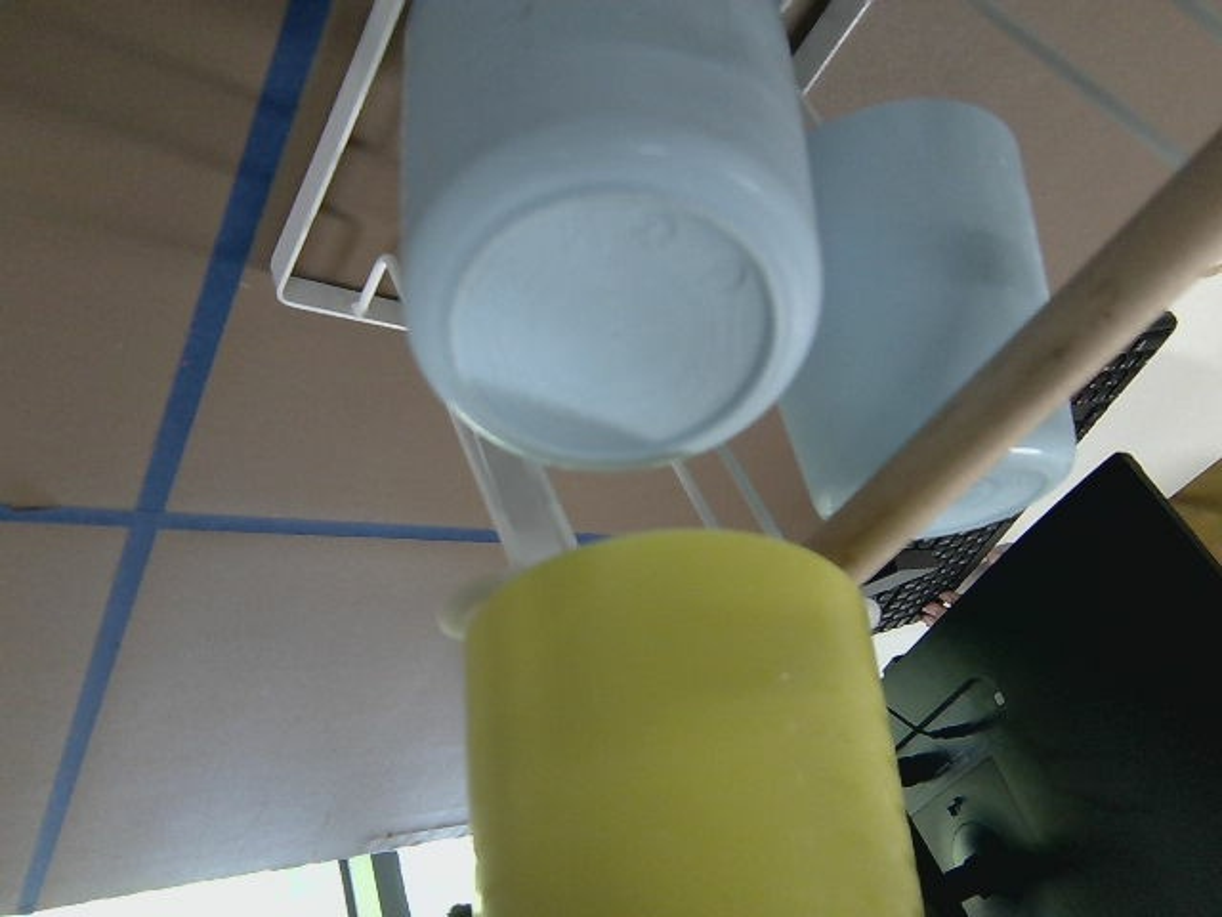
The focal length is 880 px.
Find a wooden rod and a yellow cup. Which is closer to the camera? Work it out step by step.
Wooden rod: at (1032, 363), depth ~ 13.7 cm
Yellow cup: at (678, 747), depth ~ 10.3 cm
Comparison: 10.3 < 13.7
Answer: yellow cup
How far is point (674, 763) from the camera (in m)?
0.10
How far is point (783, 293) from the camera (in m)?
0.12
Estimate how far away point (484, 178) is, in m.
0.10
